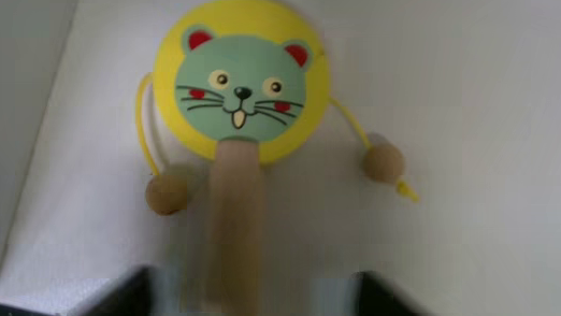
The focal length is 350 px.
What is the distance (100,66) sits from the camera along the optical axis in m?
0.107

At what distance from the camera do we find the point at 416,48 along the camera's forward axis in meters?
0.122

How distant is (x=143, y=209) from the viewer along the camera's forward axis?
0.105 metres

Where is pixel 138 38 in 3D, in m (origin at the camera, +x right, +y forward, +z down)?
(-0.045, 0.109, -0.038)

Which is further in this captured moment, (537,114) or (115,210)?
(537,114)

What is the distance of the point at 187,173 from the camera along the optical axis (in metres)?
0.108

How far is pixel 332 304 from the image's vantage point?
11.1 centimetres

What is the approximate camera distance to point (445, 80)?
4.83 inches

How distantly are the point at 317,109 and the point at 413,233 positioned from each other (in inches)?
2.00

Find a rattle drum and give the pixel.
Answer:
(240,76)

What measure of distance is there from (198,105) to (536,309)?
127mm

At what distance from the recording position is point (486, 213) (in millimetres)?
121

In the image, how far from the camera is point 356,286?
111mm

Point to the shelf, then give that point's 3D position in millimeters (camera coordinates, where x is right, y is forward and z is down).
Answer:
(471,98), at (64, 123, -20)

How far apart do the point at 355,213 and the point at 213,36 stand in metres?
0.072

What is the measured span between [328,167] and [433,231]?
4.0 cm

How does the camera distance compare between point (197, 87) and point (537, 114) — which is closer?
point (197, 87)

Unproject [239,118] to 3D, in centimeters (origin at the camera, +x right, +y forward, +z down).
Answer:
(-1.3, 10.6, -1.2)
